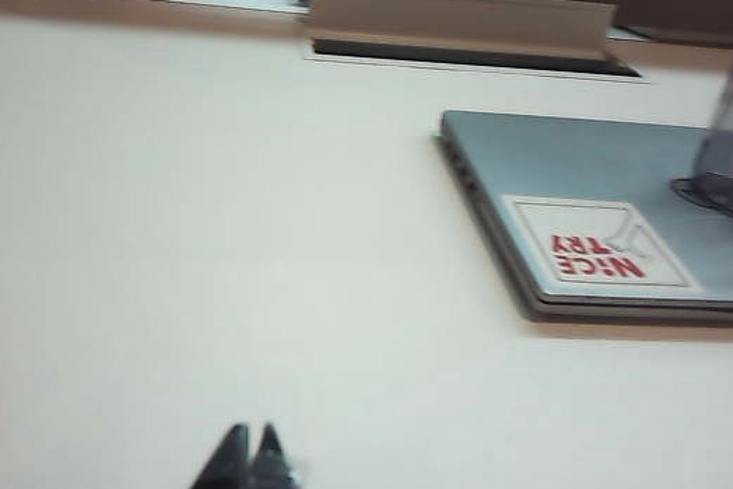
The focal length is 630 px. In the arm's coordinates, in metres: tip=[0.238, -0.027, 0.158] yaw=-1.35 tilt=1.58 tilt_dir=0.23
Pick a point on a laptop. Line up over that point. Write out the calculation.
Laptop: at (584, 156)
Where the gripper would land: below the image
Error right in the image ≈ 0.215 m
Error up in the image ≈ 0.371 m
Image right, in the arm's axes = (cos(yaw), sin(yaw)) = (cos(-1.35), sin(-1.35)) = (0.219, -0.976)
Image up, in the arm's axes = (-sin(yaw), cos(yaw)) = (0.976, 0.219)
Move = error right × image right + error up × image up = 0.215 × (0.219, -0.976) + 0.371 × (0.976, 0.219) = (0.409, -0.129) m
New position = tip + move = (0.238, -0.027) + (0.409, -0.129) = (0.647, -0.156) m
Distance to move = √(0.409² + (-0.129)²) = 0.429 m
Lined up to begin with (within 0.02 m)? 0.429 ≥ 0.02, so no
